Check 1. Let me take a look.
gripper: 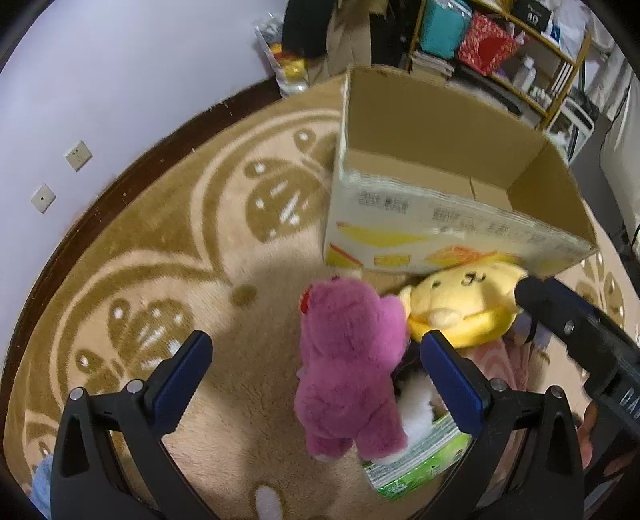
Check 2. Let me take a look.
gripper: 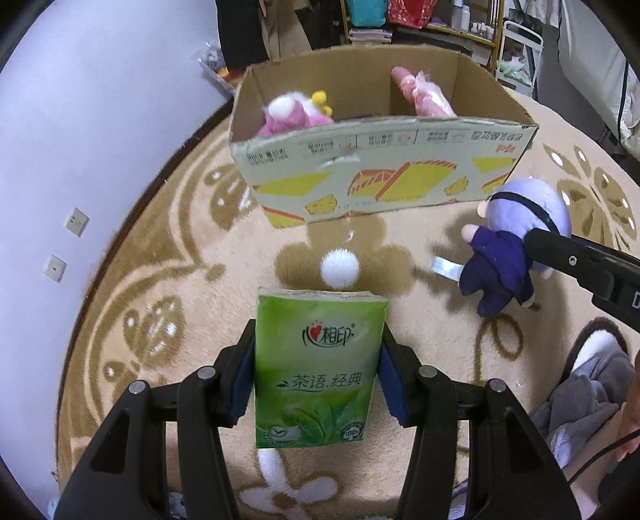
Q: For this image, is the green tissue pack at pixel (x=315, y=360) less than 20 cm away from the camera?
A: Yes.
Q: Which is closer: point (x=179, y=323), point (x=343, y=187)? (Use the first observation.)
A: point (x=343, y=187)
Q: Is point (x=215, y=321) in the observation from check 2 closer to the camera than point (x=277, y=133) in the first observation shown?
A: Yes.
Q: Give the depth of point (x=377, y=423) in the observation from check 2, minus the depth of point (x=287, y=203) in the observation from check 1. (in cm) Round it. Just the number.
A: -8
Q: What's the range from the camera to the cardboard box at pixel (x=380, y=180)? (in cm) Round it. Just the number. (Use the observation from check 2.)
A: 18
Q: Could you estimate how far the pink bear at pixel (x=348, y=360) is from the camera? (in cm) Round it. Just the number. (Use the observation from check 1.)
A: 12
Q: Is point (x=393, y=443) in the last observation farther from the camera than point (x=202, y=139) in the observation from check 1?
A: No.
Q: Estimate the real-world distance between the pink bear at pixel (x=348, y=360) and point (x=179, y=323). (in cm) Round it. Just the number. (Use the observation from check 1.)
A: 14
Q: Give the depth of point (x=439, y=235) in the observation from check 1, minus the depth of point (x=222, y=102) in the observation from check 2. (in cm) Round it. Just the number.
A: -90
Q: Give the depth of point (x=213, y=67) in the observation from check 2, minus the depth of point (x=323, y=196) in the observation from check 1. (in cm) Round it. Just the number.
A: 52
